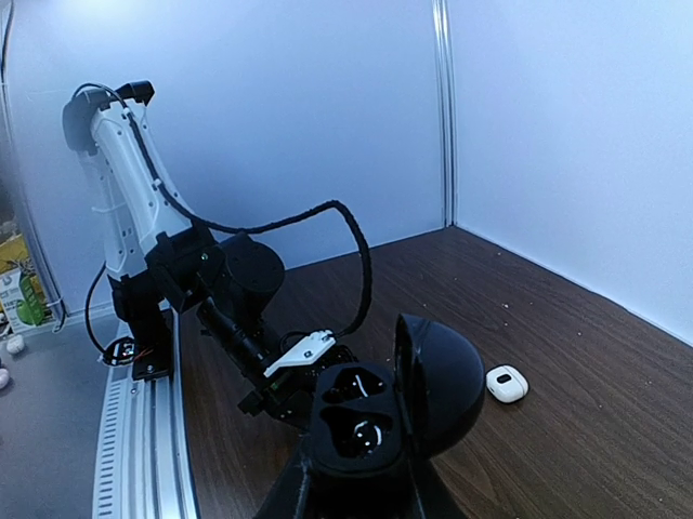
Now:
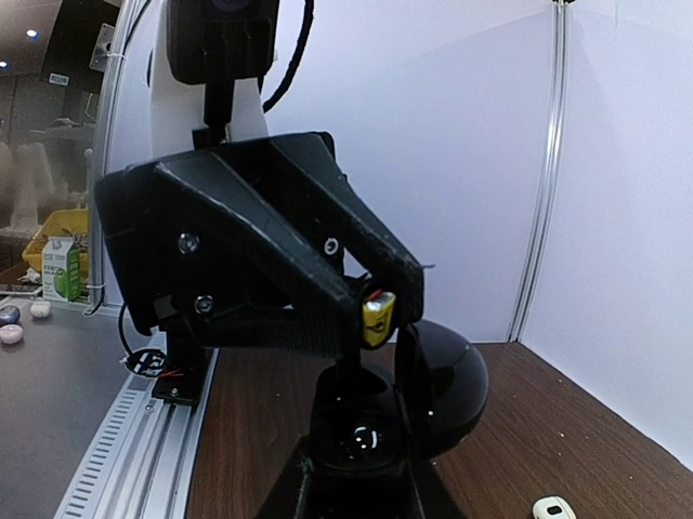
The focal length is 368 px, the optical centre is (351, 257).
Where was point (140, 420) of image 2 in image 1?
[130, 404]
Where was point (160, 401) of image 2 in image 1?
[142, 381]
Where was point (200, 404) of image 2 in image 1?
[175, 371]
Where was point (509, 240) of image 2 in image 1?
[419, 132]
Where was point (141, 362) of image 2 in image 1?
[115, 354]
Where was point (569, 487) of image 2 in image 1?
[518, 354]
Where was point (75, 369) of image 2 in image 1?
[63, 383]
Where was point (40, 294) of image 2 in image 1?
[10, 331]
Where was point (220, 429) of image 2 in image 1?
[197, 386]
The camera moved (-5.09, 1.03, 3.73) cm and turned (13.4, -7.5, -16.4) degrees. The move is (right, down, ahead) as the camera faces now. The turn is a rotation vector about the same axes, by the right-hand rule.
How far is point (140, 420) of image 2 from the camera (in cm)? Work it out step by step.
Same point in image 1: (130, 404)
Lens distortion: too large to triangulate
Estimated depth ≈ 37.7 cm
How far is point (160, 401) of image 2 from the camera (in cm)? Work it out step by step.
Same point in image 1: (142, 381)
Lens distortion: too large to triangulate
Estimated depth ≈ 42.3 cm
